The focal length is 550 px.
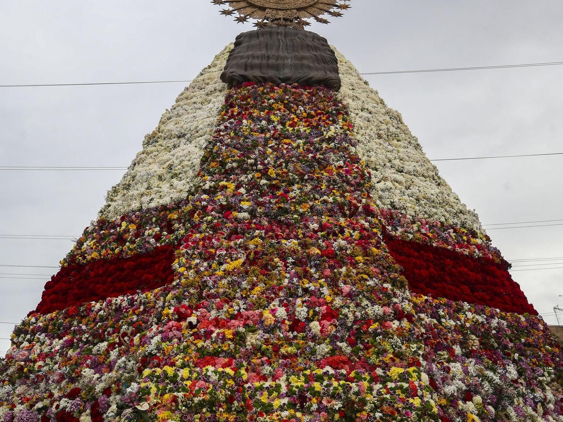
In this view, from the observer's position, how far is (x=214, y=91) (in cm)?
1170

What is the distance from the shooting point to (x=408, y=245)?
28.3 feet

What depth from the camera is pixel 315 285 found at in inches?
279

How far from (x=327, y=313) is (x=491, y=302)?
319 cm

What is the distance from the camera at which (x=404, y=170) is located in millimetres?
10409

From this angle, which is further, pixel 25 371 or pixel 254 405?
pixel 25 371

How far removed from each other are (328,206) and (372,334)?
240cm

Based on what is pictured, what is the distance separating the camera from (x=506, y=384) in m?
7.04

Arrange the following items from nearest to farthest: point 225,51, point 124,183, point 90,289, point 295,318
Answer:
point 295,318 → point 90,289 → point 124,183 → point 225,51

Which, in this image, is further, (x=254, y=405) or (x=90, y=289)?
(x=90, y=289)

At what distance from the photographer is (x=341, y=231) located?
8070 millimetres

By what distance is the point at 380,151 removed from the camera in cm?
1062

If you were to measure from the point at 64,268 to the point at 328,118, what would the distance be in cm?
545

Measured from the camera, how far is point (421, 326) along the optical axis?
7.22 m

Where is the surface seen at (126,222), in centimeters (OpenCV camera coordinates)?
(-257, 19, 902)

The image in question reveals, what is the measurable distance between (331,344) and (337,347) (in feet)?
0.24

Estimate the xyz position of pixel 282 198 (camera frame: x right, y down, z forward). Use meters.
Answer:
(0.01, -0.20, 8.39)

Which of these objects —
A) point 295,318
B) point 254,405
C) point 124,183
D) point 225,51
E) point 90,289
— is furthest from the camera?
point 225,51

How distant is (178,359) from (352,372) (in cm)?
194

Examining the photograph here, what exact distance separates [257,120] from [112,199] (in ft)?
9.84

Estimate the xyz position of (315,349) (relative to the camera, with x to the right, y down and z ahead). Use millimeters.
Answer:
(383, 1582, 6316)

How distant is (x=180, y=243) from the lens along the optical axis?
8.11m

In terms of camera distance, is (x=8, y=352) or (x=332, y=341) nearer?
(x=332, y=341)
